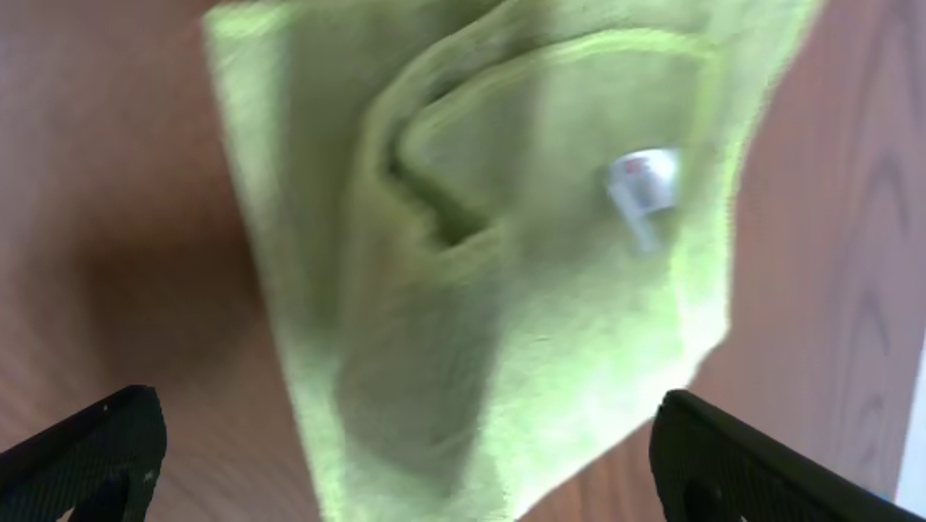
Q: Are the jaws located left of the small white label in this frame?
A: Yes.
Q: Imagine sliding the cloth at [532, 258] to where the small white label at [642, 184] is: how far left/right, up/down and forward/back does it go, by the camera's axes?
A: Right 3.5 cm, then up 2.1 cm, then forward 1.1 cm.
